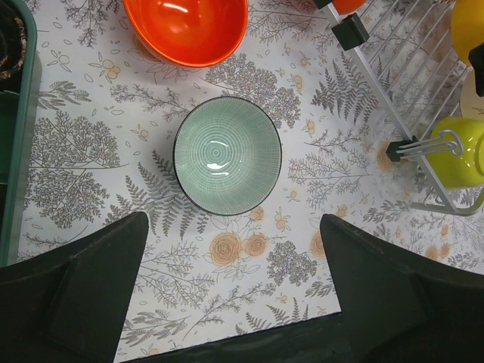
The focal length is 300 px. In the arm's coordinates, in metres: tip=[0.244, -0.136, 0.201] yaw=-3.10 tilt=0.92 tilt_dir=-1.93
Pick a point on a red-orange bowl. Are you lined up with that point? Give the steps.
Red-orange bowl: at (192, 33)
Spot straight below the gripper: (155, 193)
Error right in the image ~ 0.028 m
Error up in the image ~ 0.155 m
Image right, in the arm's axes = (cos(yaw), sin(yaw)) = (cos(-3.10), sin(-3.10)) = (-0.999, -0.042)
Image up, in the arm's axes = (-sin(yaw), cos(yaw)) = (0.042, -0.999)
Move = error right * image right + error up * image up = 0.028 * (-0.999, -0.042) + 0.155 * (0.042, -0.999) = (-0.021, -0.156) m
New position = tip + move = (0.244, -0.136) + (-0.021, -0.156) = (0.223, -0.292) m
Distance to move = sqrt((-0.021)**2 + (-0.156)**2) = 0.157 m
Lined up (within 0.02 m)? 0.157 >= 0.02, so no
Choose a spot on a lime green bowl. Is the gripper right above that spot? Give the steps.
Lime green bowl: at (228, 153)
Spot straight below the gripper: (155, 193)
Error right in the image ~ 0.075 m
Error up in the image ~ 0.043 m
Image right, in the arm's axes = (cos(yaw), sin(yaw)) = (cos(-3.10), sin(-3.10)) = (-0.999, -0.042)
Image up, in the arm's axes = (-sin(yaw), cos(yaw)) = (0.042, -0.999)
Move = error right * image right + error up * image up = 0.075 * (-0.999, -0.042) + 0.043 * (0.042, -0.999) = (-0.073, -0.046) m
New position = tip + move = (0.244, -0.136) + (-0.073, -0.046) = (0.171, -0.182) m
Distance to move = sqrt((-0.073)**2 + (-0.046)**2) = 0.086 m
Lined up (within 0.02 m)? 0.086 >= 0.02, so no
